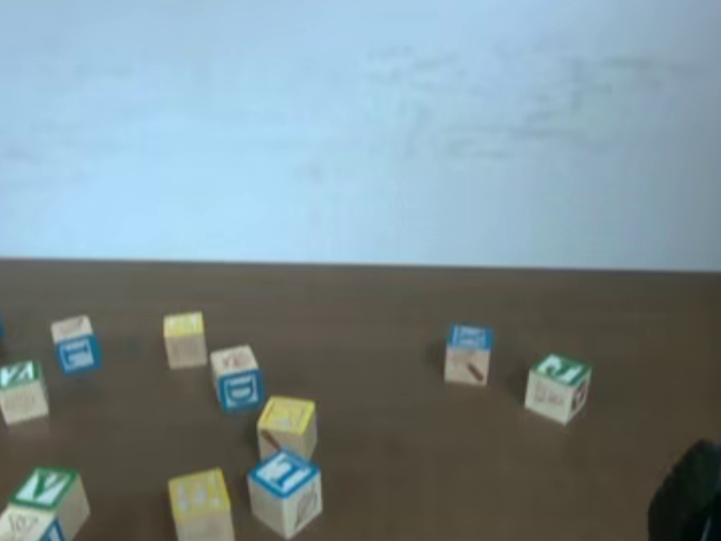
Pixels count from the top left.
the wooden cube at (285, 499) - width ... 4.3 centimetres
